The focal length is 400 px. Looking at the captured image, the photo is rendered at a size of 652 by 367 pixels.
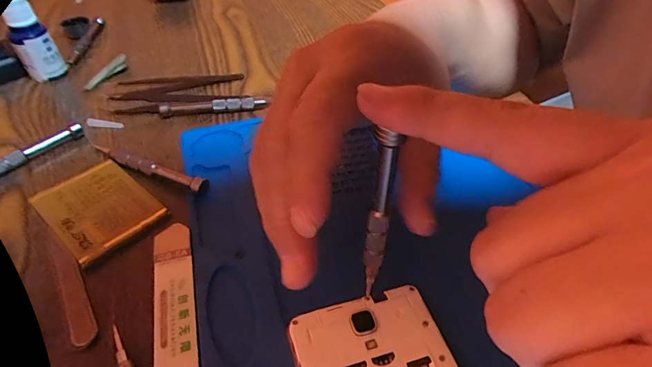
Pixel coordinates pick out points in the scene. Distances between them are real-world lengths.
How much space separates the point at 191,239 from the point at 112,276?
4.5 cm

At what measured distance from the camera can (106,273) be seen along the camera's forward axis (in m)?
0.217

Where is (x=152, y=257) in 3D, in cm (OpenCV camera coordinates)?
(-9.8, 4.2, 22.8)

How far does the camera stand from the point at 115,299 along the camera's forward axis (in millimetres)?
206

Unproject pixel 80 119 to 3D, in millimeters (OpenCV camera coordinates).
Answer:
(-199, -52, 326)

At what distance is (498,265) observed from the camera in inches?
4.48

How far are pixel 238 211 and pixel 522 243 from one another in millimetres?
175

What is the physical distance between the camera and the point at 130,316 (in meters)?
0.201

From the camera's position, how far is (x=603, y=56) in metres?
0.259

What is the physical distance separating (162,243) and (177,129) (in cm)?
11.5

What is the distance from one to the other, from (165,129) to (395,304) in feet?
0.745

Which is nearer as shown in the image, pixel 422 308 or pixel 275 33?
pixel 422 308

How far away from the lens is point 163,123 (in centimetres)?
32.5

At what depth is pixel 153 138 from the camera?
0.310 metres

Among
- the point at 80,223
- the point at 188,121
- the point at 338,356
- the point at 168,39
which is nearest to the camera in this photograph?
the point at 338,356

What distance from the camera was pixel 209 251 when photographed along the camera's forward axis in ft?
0.759

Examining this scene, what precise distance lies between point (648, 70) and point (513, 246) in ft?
0.617

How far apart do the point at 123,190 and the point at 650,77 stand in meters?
0.321

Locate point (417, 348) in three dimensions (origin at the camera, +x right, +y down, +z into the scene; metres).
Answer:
(0.043, 0.077, 0.186)

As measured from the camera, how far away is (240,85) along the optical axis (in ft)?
1.193

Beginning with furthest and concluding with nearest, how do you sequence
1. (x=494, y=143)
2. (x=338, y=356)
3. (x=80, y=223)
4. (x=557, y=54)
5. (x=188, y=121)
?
(x=557, y=54), (x=188, y=121), (x=80, y=223), (x=338, y=356), (x=494, y=143)

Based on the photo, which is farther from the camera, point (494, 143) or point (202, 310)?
point (202, 310)

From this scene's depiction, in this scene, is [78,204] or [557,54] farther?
[557,54]
